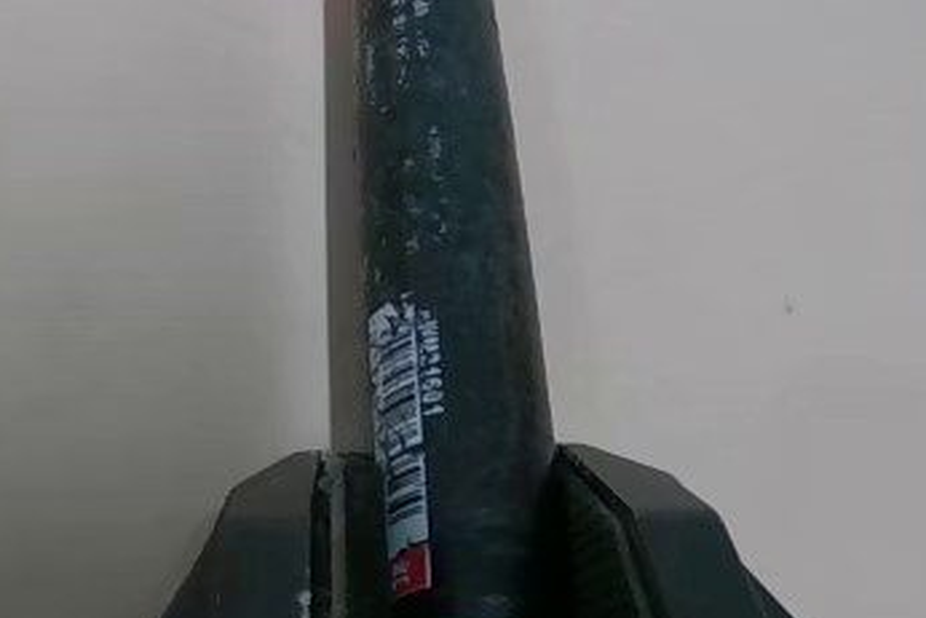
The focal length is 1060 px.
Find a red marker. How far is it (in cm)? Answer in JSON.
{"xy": [448, 274], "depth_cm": 9.7}
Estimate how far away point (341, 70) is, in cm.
13.3
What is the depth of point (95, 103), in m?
0.122
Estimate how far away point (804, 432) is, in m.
0.112
